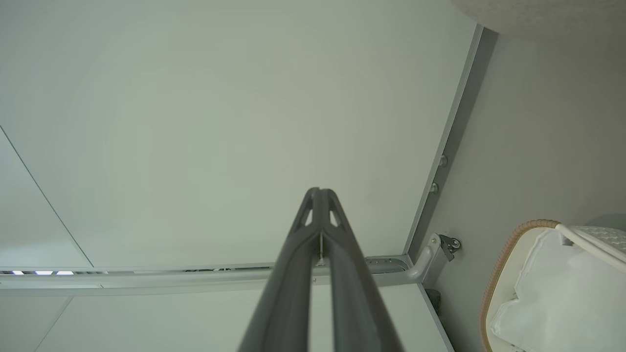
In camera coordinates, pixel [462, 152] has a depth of 689 mm.
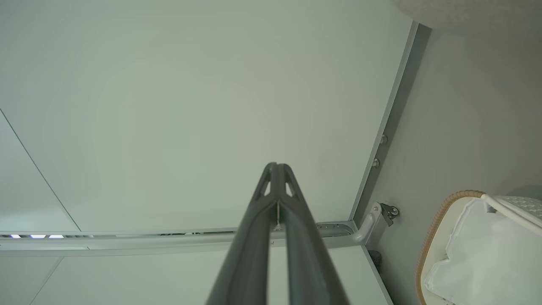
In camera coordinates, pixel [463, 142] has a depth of 470 mm.
